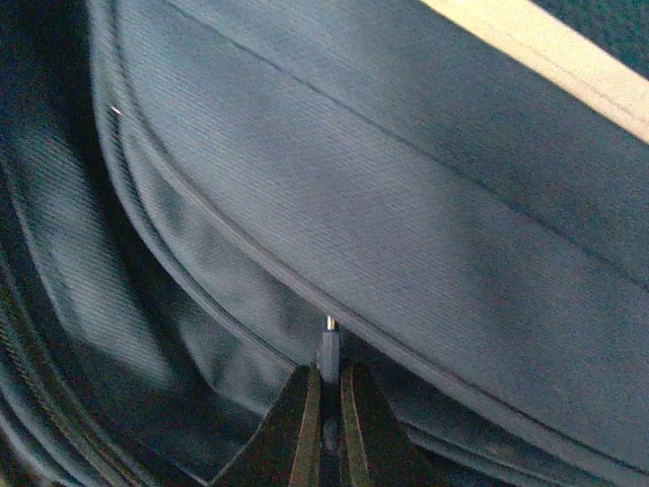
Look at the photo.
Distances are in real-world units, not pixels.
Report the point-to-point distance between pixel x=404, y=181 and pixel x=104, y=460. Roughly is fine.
10 cm
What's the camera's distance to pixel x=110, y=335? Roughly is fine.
10 cm
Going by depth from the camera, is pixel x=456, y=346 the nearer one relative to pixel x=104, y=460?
yes
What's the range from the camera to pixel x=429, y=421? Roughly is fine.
10 cm
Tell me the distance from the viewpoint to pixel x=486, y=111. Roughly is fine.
8 cm
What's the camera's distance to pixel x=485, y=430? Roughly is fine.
10 cm
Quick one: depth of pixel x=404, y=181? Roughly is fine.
8 cm
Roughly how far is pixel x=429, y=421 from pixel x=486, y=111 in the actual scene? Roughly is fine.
7 cm
